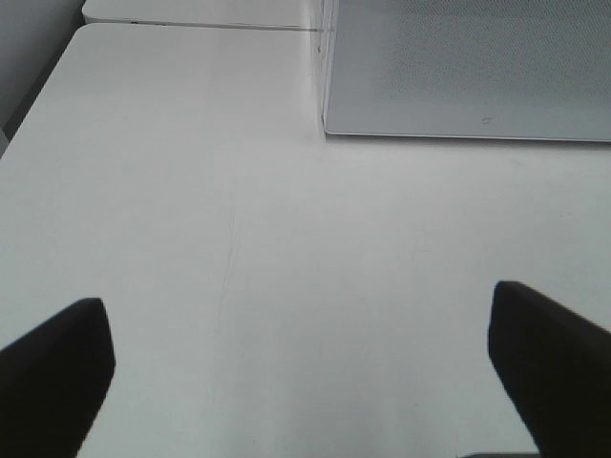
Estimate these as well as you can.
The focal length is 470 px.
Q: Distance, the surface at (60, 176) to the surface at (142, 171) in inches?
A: ~3.2 inches.
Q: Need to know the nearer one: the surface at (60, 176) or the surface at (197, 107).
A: The surface at (60, 176).
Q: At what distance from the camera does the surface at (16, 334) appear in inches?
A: ~14.7 inches.
